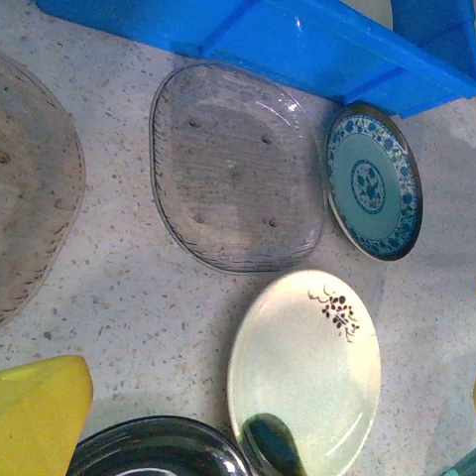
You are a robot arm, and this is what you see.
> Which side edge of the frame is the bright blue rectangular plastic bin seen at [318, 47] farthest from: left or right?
Left
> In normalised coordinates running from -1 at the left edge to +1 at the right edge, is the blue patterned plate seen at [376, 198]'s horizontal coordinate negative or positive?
Positive
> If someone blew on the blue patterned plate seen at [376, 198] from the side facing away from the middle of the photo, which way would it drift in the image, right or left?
Left
